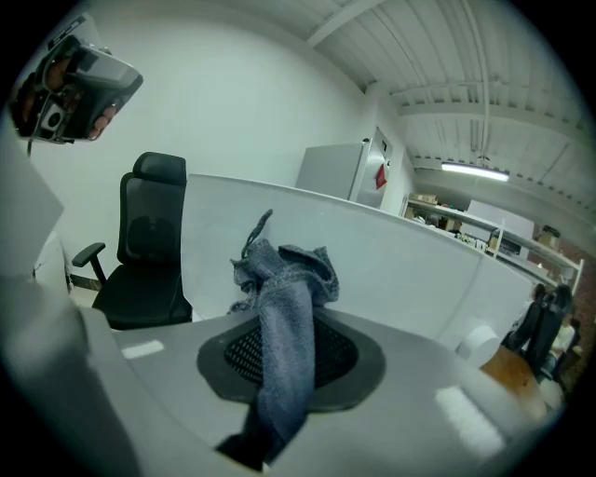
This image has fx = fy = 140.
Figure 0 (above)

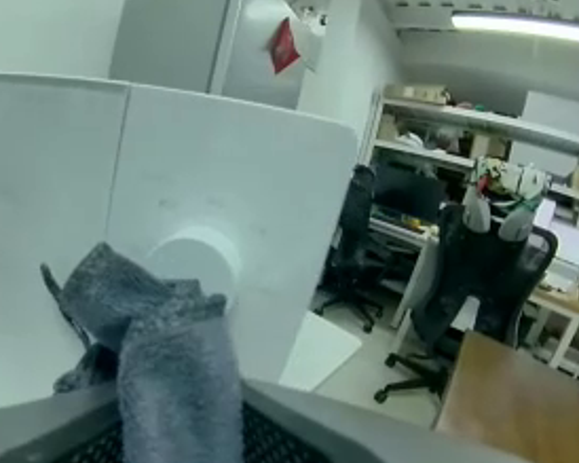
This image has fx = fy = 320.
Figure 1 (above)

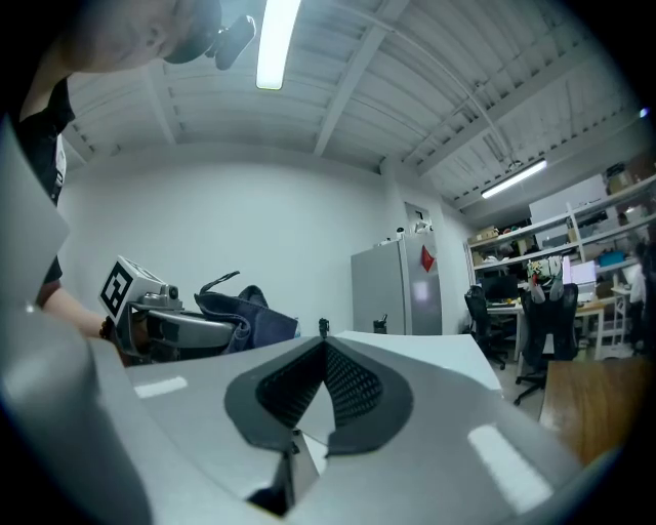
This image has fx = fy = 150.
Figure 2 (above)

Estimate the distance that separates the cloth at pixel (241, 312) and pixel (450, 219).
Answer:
around 135.0 in
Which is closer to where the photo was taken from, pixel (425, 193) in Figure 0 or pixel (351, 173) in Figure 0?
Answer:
pixel (351, 173) in Figure 0
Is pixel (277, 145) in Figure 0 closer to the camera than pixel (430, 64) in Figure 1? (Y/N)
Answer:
Y
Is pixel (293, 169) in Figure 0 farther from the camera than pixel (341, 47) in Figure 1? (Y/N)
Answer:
N
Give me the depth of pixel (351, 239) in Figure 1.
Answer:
around 91.0 in
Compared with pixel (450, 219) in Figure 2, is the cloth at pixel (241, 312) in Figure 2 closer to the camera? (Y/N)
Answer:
Y
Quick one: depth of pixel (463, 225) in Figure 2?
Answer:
around 103.1 in
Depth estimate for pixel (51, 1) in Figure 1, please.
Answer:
around 29.7 in
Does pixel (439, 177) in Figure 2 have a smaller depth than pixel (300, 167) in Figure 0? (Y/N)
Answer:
N
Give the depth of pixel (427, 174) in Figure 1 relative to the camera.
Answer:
around 139.5 in
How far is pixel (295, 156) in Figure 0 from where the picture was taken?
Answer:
around 44.2 in
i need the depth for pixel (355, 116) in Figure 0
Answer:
around 50.7 in
